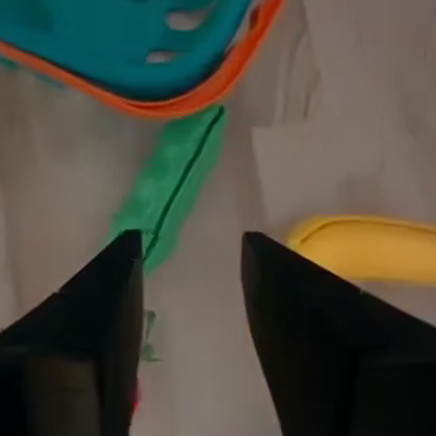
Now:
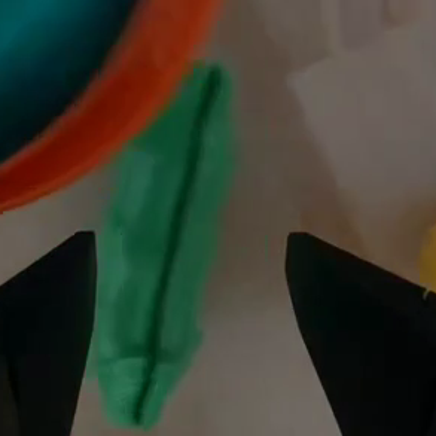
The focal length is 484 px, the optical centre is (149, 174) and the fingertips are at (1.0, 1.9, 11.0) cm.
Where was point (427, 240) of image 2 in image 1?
[299, 223]
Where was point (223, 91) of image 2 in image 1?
[222, 118]
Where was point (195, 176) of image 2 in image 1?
[199, 153]
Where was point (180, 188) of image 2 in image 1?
[192, 157]
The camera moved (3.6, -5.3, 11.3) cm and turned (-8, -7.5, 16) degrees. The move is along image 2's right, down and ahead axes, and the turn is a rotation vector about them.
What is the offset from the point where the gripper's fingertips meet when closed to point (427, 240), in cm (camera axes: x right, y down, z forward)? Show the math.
Same point in image 1: (299, 223)
Lens distortion: small
With the camera's turn undone = (299, 223) rotated by (8, 7.5, -16) degrees = (370, 102)
Parallax in y = 102 - 240 = -138 px
Pixels from centre = 102 - 174 = -72 px
Depth = (focal length * move down - pixels from centre * move ahead) / parallax = (484 * (-5.3) - (-72) * 11.3) / (-138) = (-2565.2 - (-813.6)) / (-138) = -1751.6 / (-138) = 12.7 cm
Right of the camera = (x - centre x) * depth / focal length = (427 - 149) * 12.7 / 484 = 7.3 cm
Down from the camera = (y - centre y) * depth / focal length = (240 - 174) * 12.7 / 484 = 1.7 cm
From the fingertips = (right, down, depth) - fingertips = (7.3, 1.7, 12.7) - (1.0, 1.9, 11.0) = (6.3, -0.2, 1.7) cm
Between the fingers? no
